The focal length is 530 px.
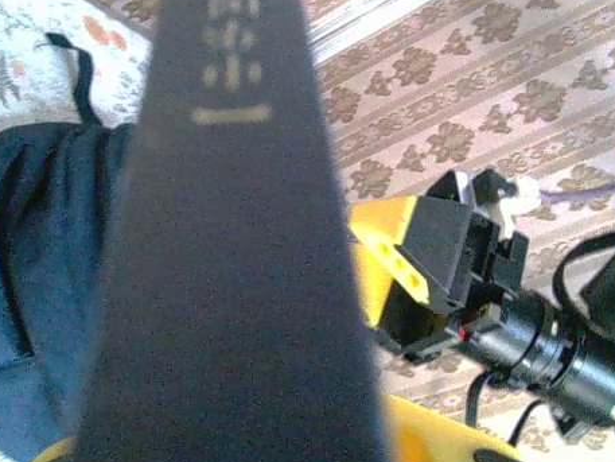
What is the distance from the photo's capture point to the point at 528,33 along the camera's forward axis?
78.6 centimetres

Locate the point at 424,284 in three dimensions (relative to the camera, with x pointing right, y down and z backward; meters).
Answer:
(0.062, 0.028, -0.286)

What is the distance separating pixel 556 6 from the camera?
0.775m

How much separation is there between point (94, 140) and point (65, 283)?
0.124 meters

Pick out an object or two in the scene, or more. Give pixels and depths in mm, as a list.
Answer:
- navy backpack (19, 268): 284 mm

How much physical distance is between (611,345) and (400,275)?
0.139m

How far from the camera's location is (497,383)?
32.9 centimetres

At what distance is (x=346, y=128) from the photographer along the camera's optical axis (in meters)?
0.880

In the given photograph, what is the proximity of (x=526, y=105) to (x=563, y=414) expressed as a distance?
0.550m

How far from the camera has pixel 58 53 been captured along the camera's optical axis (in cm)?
49.9

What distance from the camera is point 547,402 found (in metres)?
0.334

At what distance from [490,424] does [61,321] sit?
655 millimetres

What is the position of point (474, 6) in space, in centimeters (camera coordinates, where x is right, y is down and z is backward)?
(26.0, -35.2, -81.9)

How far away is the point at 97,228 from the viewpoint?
1.075 feet

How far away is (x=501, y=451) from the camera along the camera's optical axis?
6.6 centimetres

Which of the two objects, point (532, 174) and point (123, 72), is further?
point (532, 174)

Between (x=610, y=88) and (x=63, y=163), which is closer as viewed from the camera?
(x=63, y=163)

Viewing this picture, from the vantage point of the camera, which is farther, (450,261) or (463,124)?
(463,124)
